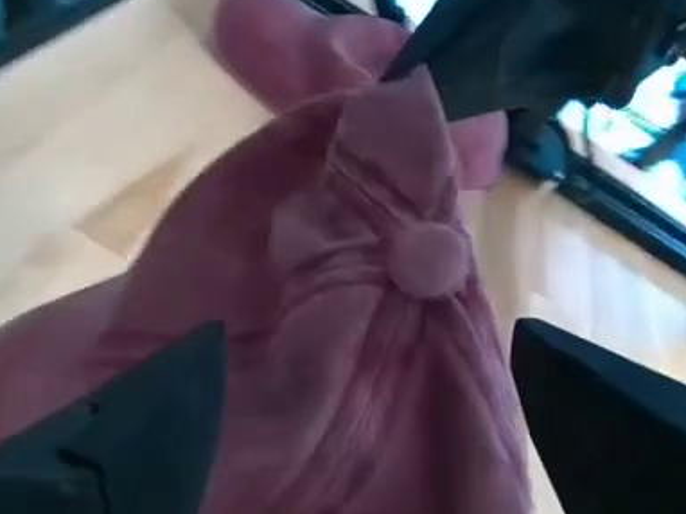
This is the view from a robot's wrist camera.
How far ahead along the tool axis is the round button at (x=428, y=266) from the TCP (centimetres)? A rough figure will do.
2 cm

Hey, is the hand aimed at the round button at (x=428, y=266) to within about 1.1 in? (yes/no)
yes

